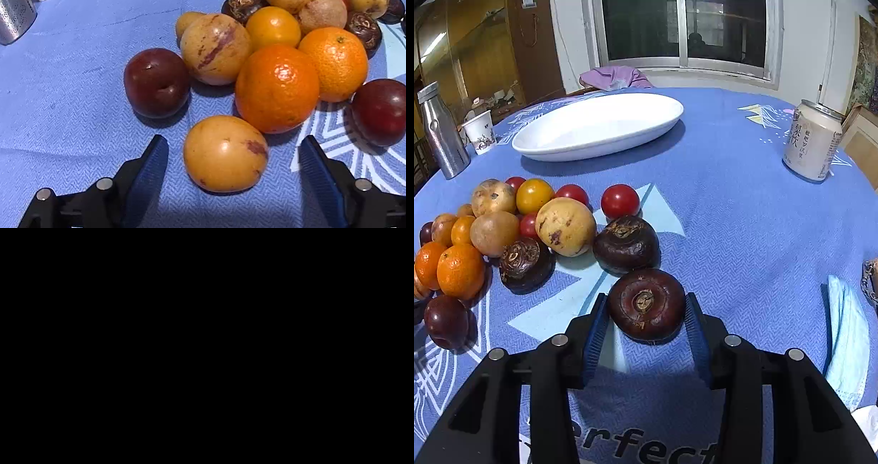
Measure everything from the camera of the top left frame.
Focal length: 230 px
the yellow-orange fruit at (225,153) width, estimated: 0.04 metres
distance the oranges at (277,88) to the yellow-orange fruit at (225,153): 0.04 metres
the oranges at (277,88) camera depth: 0.10 metres
